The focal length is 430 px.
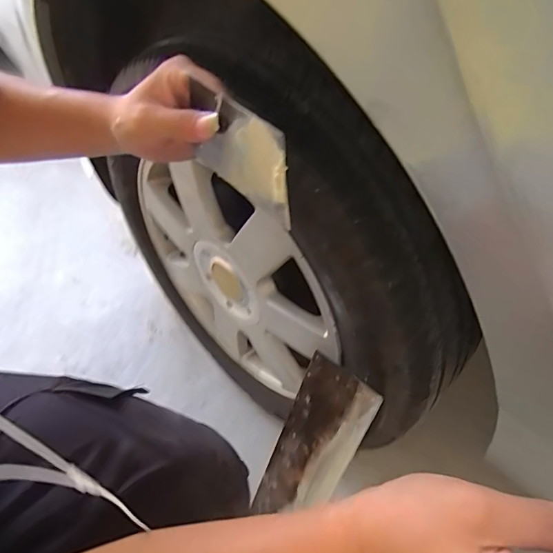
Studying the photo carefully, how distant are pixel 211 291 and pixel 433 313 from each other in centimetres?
37.4

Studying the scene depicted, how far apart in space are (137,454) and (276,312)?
218 millimetres

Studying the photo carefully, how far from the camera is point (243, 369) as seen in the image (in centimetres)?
73.2

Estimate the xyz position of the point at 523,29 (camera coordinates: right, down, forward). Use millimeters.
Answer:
(174, -174, 300)

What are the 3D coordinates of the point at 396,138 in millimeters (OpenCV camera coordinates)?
(65, -75, 230)

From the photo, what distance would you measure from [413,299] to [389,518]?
0.185 metres

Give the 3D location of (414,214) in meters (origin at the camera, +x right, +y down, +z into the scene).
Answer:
(0.118, -0.054, 0.365)

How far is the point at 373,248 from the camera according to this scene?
1.156 feet

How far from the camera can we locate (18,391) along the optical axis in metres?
0.449

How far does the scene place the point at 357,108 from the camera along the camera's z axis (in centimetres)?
23.6

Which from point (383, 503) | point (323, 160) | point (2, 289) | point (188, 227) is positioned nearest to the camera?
point (383, 503)

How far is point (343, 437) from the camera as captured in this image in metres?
0.479

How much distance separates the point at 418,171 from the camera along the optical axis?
0.232m

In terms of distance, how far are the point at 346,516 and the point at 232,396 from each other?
59.0 cm

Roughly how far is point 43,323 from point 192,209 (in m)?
0.618

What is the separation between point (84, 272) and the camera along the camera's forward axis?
1042mm

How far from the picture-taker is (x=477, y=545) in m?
0.203

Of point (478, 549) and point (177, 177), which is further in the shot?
point (177, 177)

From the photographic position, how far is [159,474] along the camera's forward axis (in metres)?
0.412

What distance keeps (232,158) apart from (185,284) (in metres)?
0.457

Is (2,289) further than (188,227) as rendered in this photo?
Yes

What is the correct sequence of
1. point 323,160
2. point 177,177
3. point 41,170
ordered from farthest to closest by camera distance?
point 41,170 → point 177,177 → point 323,160
